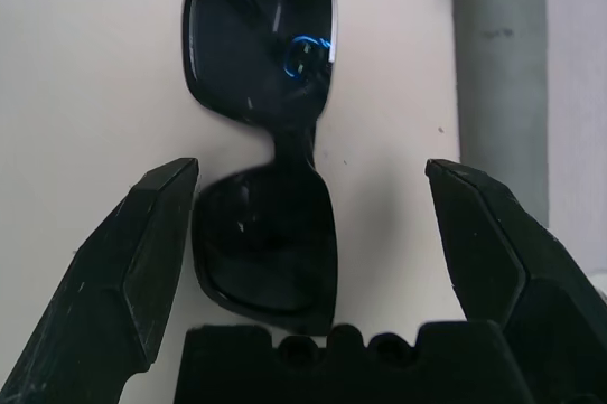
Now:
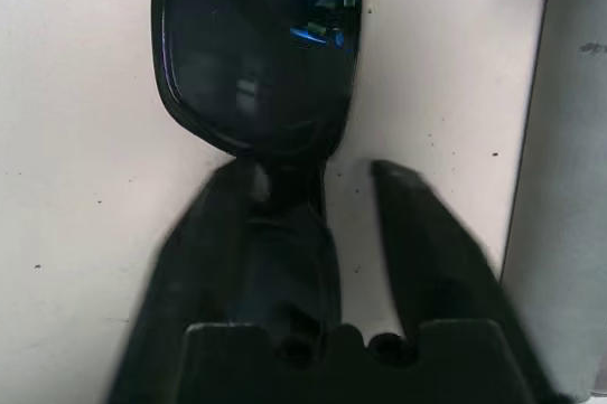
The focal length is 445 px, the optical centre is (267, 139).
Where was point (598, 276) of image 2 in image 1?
[530, 206]
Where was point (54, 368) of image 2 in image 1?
hidden
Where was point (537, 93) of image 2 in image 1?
[461, 78]
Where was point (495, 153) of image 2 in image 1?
[441, 129]
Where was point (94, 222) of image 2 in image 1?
hidden
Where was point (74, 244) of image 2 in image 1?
hidden
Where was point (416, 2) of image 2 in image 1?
[368, 18]
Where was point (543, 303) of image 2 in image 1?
hidden
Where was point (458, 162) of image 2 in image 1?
[415, 136]
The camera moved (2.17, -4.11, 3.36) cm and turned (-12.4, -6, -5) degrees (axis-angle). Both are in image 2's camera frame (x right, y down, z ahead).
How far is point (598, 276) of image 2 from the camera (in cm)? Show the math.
Same point in image 1: (530, 206)
Lens distortion: small
Corrected for the turn = (530, 206) rotated by (12.4, 6, 5) degrees = (589, 136)
Disparity in y = 136 - 276 = -140 px
Pixels from centre = 136 - 139 = -3 px
Depth = (focal length * move down - pixels from centre * move ahead) / disparity = (445 * (-4.11) - (-3) * 3.36) / (-140) = (-1828.95 - (-10.08)) / (-140) = -1818.87 / (-140) = 13.0 cm
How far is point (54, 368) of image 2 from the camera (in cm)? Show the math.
Same point in image 1: hidden, so can't triangulate
Depth by eye ~ 15.1 cm
